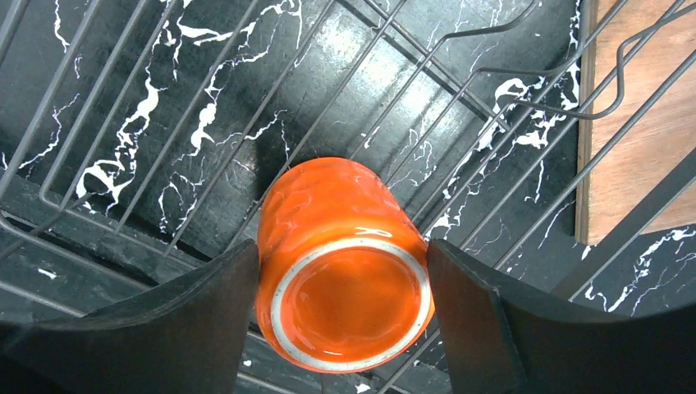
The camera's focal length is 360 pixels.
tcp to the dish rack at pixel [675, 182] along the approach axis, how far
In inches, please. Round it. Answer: 1 in forward.
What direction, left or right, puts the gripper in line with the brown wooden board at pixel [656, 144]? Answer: Right for the brown wooden board at pixel [656, 144].
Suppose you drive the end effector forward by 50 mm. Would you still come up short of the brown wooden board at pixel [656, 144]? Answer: yes
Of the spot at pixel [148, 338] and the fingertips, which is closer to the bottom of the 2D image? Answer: The spot at pixel [148, 338] is closer to the bottom edge than the fingertips.
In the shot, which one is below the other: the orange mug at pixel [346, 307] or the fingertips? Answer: The orange mug at pixel [346, 307] appears below the fingertips in the shot.
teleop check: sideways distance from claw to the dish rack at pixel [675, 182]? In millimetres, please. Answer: It's 146 mm right.
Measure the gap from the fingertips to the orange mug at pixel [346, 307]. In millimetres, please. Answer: Roughly 27 mm.
